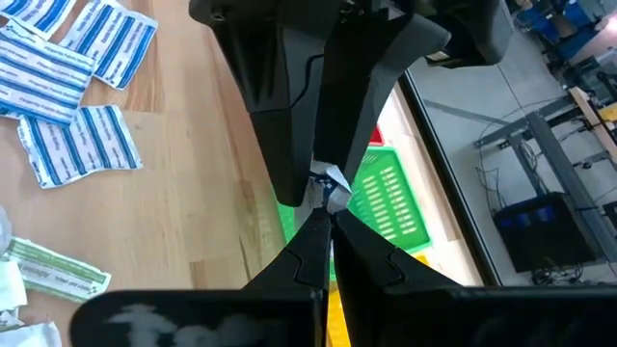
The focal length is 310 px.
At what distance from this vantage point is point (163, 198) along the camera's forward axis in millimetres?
239

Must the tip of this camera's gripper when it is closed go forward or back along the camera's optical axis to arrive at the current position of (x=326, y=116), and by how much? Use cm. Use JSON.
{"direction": "forward", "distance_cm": 2.0}

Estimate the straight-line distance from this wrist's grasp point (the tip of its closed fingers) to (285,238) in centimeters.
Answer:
18.7

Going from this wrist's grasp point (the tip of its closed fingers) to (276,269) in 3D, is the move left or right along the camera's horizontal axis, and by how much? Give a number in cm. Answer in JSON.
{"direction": "left", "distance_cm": 1.7}

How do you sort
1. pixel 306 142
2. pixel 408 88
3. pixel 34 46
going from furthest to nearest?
pixel 408 88 → pixel 34 46 → pixel 306 142

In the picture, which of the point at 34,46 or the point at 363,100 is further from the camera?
the point at 34,46

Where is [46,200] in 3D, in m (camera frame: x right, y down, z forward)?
(-0.164, 0.019, 0.196)

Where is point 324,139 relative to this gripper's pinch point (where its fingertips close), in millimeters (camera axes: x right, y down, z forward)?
(-4, -31, 18)

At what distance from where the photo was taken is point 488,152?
9.663ft

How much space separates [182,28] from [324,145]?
0.273 m

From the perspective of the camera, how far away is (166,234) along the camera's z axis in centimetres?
22.9

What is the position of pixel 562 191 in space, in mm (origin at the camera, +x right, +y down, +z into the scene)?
(1939, 160, 2357)

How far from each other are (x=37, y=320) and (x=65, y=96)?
0.482ft

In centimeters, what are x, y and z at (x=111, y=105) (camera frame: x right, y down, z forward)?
(-15.3, -5.1, 24.3)

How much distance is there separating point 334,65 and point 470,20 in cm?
6.1

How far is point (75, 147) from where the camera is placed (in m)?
0.216

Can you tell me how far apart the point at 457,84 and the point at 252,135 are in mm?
3438

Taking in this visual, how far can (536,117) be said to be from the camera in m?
2.529

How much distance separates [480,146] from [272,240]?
10.266 ft

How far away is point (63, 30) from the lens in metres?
0.244

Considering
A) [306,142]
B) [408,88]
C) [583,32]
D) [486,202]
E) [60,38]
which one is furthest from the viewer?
[583,32]

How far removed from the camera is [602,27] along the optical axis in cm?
391.3

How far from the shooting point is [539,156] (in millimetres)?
2725

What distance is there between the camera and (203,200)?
0.845 ft

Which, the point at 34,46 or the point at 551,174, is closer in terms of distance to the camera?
the point at 34,46

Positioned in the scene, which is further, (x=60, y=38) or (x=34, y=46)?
(x=60, y=38)

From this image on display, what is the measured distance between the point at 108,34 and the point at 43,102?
0.089m
